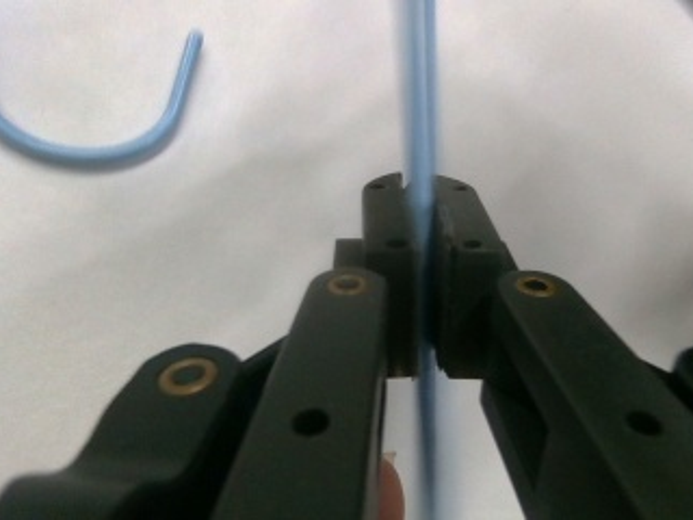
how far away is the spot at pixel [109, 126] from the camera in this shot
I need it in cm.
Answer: About 13.4cm
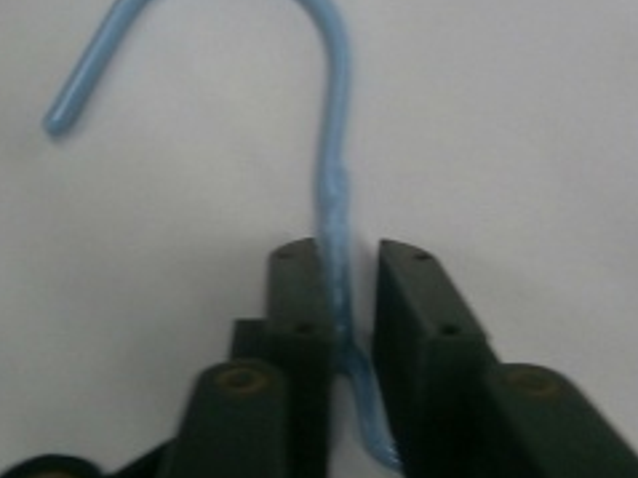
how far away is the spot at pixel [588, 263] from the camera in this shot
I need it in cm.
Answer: About 11.4cm
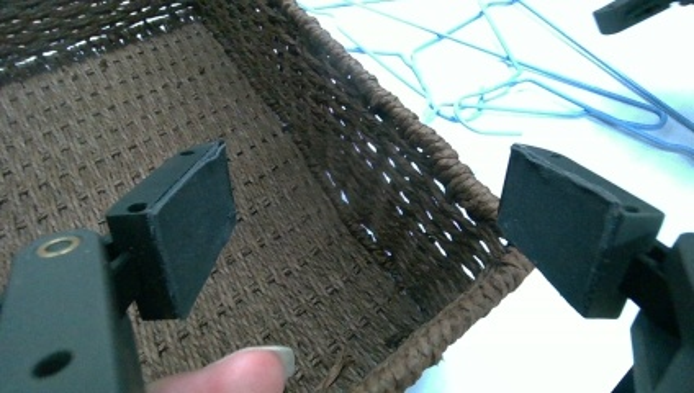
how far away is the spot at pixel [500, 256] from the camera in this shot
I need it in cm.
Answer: About 12.3cm
